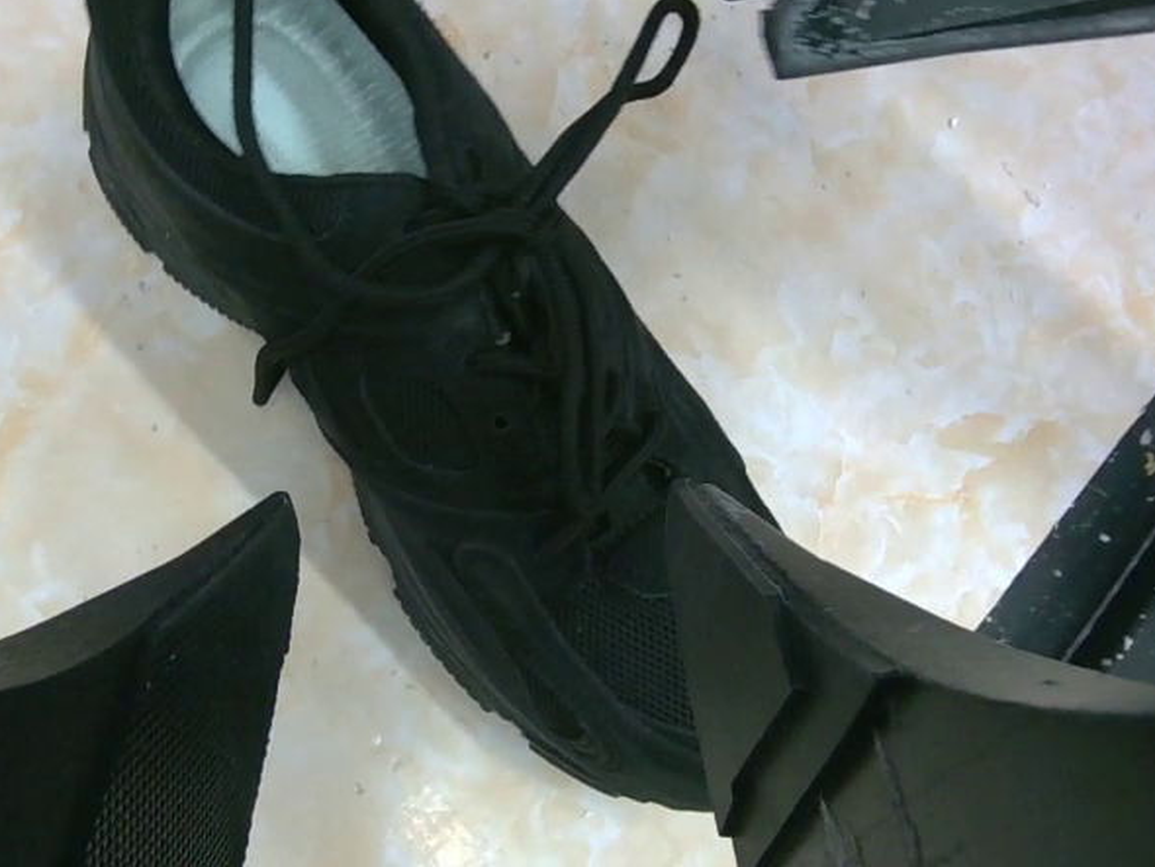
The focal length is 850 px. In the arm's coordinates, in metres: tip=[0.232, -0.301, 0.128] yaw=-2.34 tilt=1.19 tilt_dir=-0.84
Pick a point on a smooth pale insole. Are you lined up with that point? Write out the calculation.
Smooth pale insole: at (331, 98)
Going straight down, the gripper lands at: (458, 544)
Gap right in the picture ≈ -0.035 m
Gap up in the picture ≈ 0.096 m
Picture right, in the arm's axes = (cos(yaw), sin(yaw)) = (cos(-2.34), sin(-2.34)) = (-0.696, -0.718)
Picture up, in the arm's axes = (-sin(yaw), cos(yaw)) = (0.718, -0.696)
Move = gap right * picture right + gap up * picture up = -0.035 * (-0.696, -0.718) + 0.096 * (0.718, -0.696) = (0.093, -0.042) m
Goal = tip + move = (0.232, -0.301) + (0.093, -0.042) = (0.325, -0.343) m
Distance to move = sqrt(0.093^2 + (-0.042)^2) = 0.102 m
Lined up (within 0.02 m)? 0.102 >= 0.02, so no
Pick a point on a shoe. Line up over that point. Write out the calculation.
Shoe: at (325, 186)
Going straight down, the gripper lands at: (458, 544)
Gap right in the picture ≈ -0.034 m
Gap up in the picture ≈ 0.068 m
Picture right, in the arm's axes = (cos(yaw), sin(yaw)) = (cos(-2.34), sin(-2.34)) = (-0.696, -0.718)
Picture up, in the arm's axes = (-sin(yaw), cos(yaw)) = (0.718, -0.696)
Move = gap right * picture right + gap up * picture up = -0.034 * (-0.696, -0.718) + 0.068 * (0.718, -0.696) = (0.072, -0.023) m
Goal = tip + move = (0.232, -0.301) + (0.072, -0.023) = (0.304, -0.324) m
Distance to move = sqrt(0.072^2 + (-0.023)^2) = 0.076 m
Lined up already (within 0.02 m)? 0.076 >= 0.02, so no
